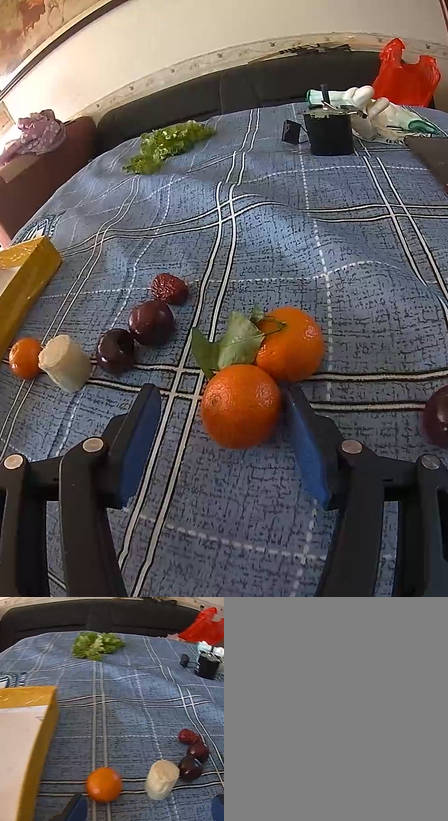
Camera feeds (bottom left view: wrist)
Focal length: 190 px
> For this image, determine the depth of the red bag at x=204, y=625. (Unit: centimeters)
It's about 100.6cm away.
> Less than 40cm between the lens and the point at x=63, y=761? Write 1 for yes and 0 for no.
1
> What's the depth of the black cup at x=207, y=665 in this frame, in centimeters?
39.5cm.
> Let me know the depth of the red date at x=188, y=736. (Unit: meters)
Roughly 0.231m from the viewpoint.
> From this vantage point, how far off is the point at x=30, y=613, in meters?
It's roughly 1.304m from the lens.
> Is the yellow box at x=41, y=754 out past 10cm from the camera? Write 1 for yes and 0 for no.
1
